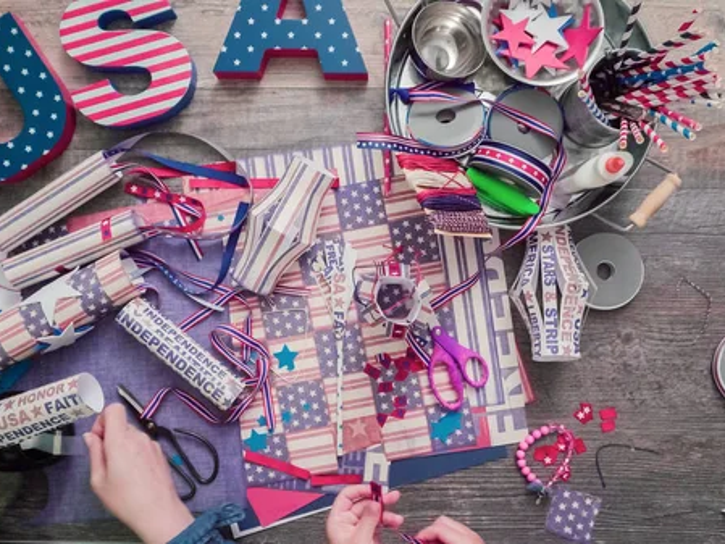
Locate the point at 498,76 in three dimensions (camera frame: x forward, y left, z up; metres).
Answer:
(1.11, -0.20, 0.29)

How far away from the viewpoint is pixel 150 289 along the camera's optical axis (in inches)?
45.0

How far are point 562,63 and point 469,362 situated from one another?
452mm

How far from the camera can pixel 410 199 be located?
1.15 meters

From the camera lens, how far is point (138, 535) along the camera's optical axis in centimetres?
103

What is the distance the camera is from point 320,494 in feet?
3.65

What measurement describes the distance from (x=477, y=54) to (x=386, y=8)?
0.17 m

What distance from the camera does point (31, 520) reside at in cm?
113

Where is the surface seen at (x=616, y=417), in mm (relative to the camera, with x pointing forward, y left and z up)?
(1135, -383, -219)

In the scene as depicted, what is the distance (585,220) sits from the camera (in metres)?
1.14

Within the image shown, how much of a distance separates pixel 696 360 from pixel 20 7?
1179 millimetres

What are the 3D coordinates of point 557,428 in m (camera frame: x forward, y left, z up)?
(1.13, -0.29, -0.23)

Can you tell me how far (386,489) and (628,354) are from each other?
0.42 meters

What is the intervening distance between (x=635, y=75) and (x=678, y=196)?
0.25 m

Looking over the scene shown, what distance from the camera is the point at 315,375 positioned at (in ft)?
3.71

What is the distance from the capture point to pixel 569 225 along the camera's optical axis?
1131 mm

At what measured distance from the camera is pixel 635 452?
113 cm

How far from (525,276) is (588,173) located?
17 cm
